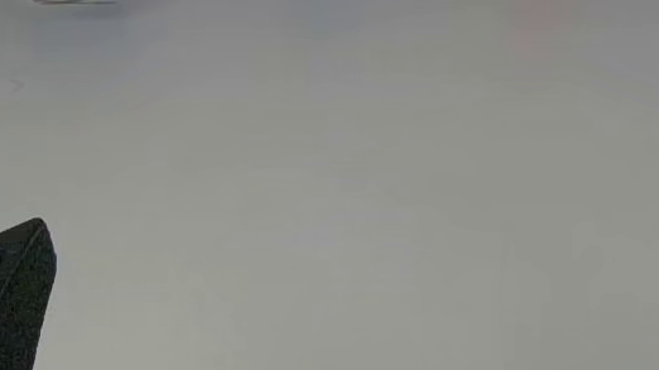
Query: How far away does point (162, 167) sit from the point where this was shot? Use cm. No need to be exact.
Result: 38 cm
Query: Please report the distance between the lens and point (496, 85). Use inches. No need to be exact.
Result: 17 in
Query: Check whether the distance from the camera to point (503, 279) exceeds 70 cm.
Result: no
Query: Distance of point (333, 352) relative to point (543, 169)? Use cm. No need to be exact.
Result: 14 cm
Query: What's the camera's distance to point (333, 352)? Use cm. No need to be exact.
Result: 29 cm
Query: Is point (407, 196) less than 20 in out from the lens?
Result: yes
